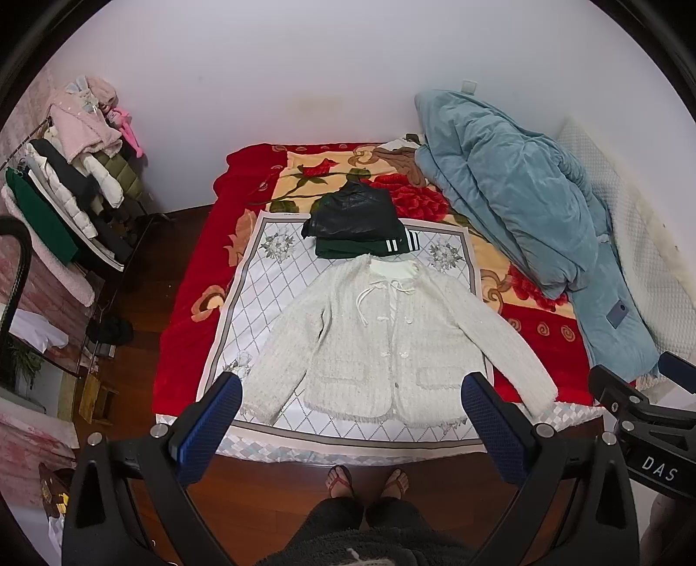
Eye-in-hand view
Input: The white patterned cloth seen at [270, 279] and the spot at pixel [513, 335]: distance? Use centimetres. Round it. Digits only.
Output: 93
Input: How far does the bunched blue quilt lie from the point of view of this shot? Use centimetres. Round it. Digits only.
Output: 82
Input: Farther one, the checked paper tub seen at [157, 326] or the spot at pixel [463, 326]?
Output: not in this picture
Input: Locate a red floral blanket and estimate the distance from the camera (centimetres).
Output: [192, 314], 88 cm
